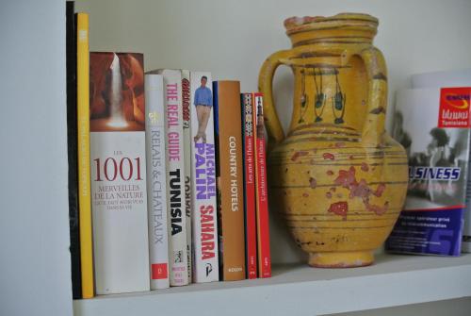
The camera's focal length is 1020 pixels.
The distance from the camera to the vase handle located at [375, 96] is 99.3 cm.
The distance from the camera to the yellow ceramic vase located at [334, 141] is 99.2 cm.
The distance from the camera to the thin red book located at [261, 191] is 95.6 cm.
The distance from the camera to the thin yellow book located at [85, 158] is 87.1 cm.
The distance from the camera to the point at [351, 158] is 97.9 cm.
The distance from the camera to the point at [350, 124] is 100.8 cm.
